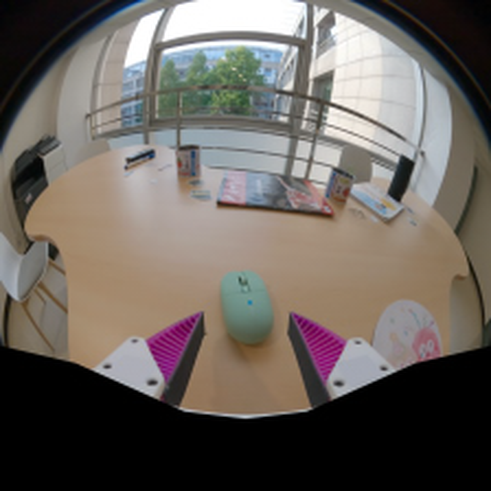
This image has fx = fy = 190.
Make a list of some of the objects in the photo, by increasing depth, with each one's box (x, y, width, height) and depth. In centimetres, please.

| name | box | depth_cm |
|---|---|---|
| green computer mouse | [221, 270, 53, 74] | 19.8 |
| red magazine | [217, 171, 116, 46] | 47.1 |
| white book | [351, 182, 52, 39] | 53.5 |
| white chair | [338, 145, 35, 37] | 121.0 |

